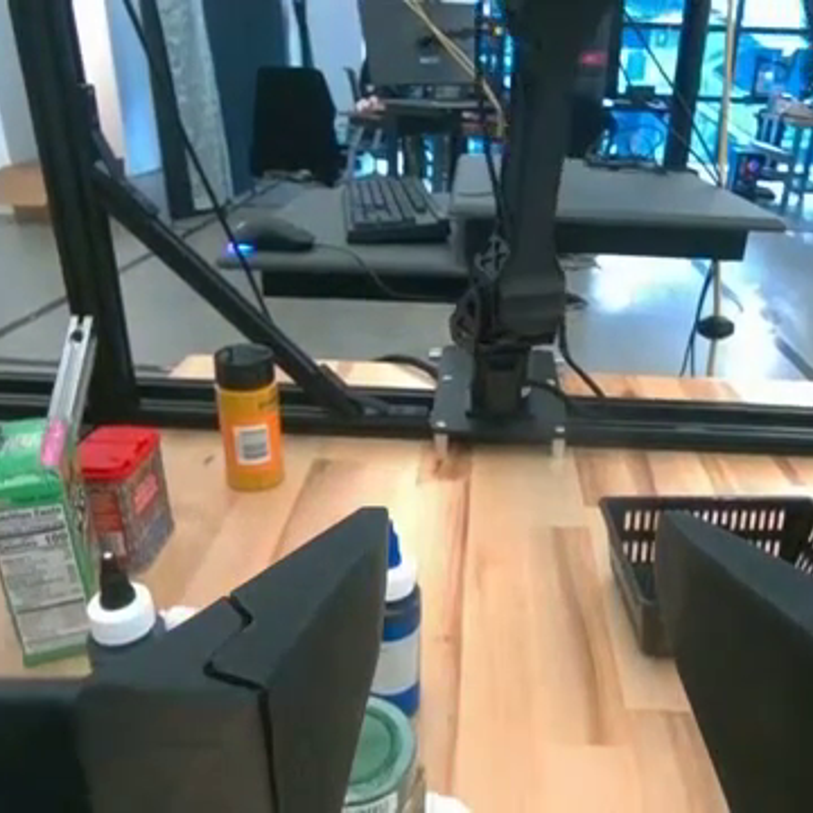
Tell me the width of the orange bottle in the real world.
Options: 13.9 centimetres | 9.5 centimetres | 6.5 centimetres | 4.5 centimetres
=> 4.5 centimetres
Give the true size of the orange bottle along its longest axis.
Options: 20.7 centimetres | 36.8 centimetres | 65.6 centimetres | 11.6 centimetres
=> 11.6 centimetres
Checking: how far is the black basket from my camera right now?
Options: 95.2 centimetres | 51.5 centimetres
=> 51.5 centimetres
